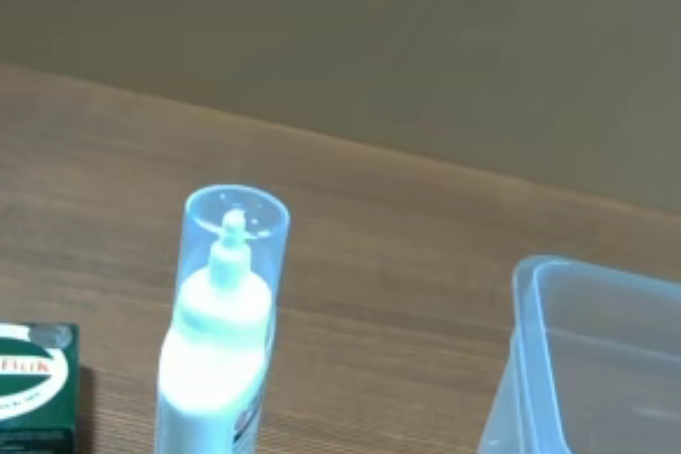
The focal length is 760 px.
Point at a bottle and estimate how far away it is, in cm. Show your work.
Position in the image: (221, 335)
Endpoints: (160, 381), (260, 397)
Apparent size = √((260 − 160)² + (397 − 381)²) = 101 px
Physical size ≈ 2.9 cm
Depth = focal length × physical size ÷ apparent size = 760 × 2.9 ÷ 101 = 21.8 cm
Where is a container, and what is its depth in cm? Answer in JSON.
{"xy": [675, 382], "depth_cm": 32.9}
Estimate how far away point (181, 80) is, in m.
0.599
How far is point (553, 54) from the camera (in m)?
0.566
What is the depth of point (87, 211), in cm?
44.8
